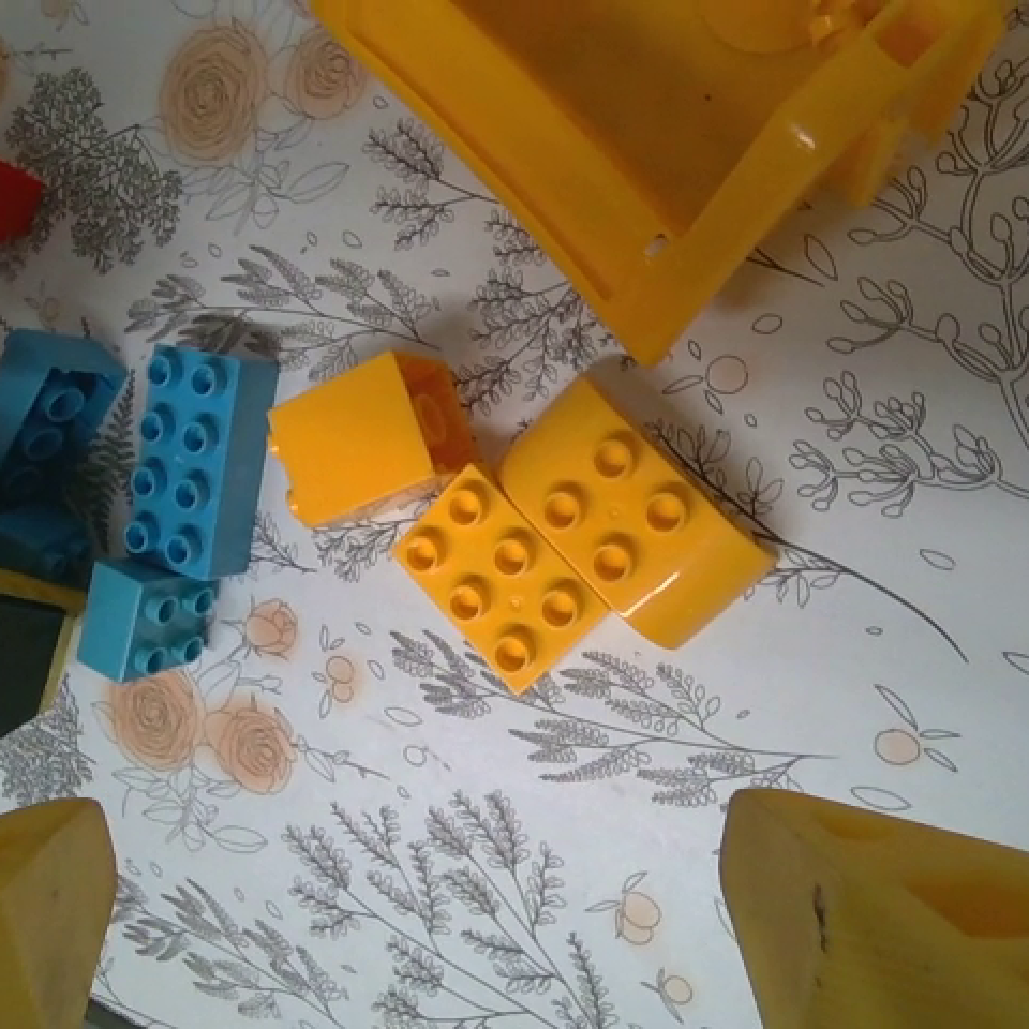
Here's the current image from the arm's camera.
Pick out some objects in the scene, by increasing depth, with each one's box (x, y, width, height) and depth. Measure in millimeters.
yellow toy block: [497, 377, 277, 273], 184 mm
yellow toy block: [313, 0, 699, 364], 193 mm
yellow toy block: [268, 352, 208, 175], 195 mm
yellow toy block: [394, 465, 213, 230], 197 mm
blue toy block: [124, 347, 155, 232], 234 mm

